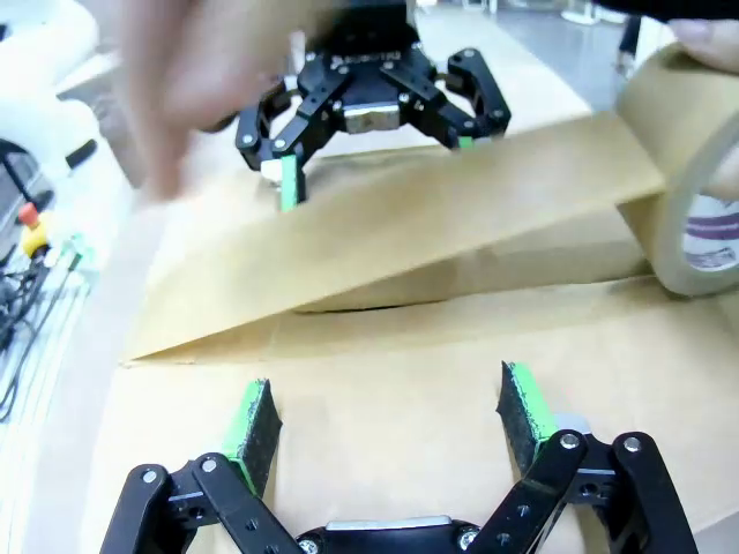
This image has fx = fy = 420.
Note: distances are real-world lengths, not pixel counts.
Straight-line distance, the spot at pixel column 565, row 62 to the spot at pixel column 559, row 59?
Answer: ~0.07 m
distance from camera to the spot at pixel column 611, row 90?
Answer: ~2.30 m
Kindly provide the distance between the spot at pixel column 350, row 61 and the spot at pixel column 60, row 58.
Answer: ~0.47 m
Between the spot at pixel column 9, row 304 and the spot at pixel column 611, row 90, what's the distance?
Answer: ~3.16 m
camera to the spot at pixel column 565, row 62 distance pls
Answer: ~2.61 m
